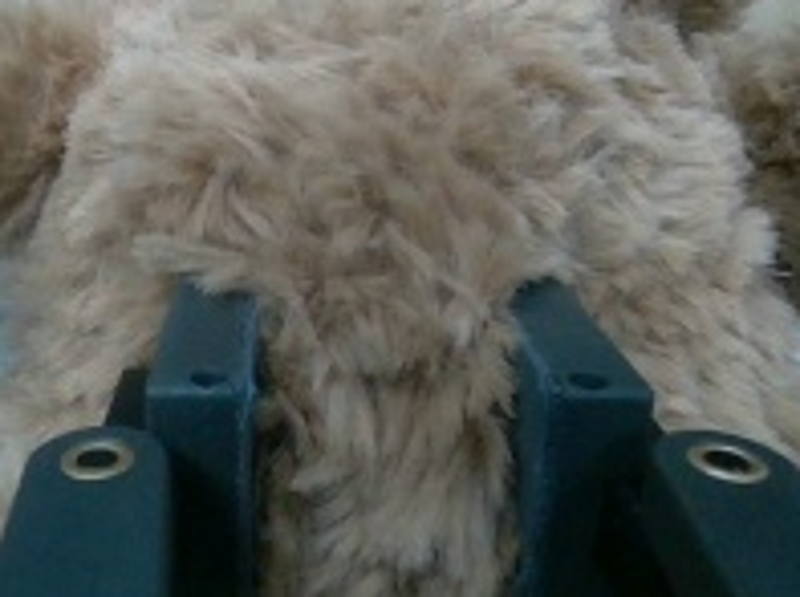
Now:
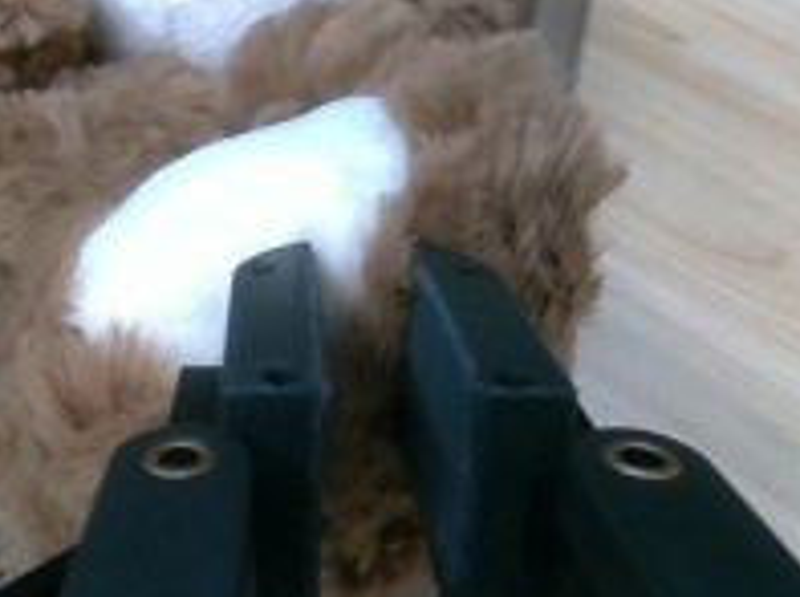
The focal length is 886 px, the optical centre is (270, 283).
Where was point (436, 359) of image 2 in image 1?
on the gripper
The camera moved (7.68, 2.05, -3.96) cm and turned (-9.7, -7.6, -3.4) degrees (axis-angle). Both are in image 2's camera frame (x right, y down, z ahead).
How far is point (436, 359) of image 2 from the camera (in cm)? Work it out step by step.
Match in image 1: it moves with the camera, so can't triangulate
Depth by eye ≈ 8.7 cm
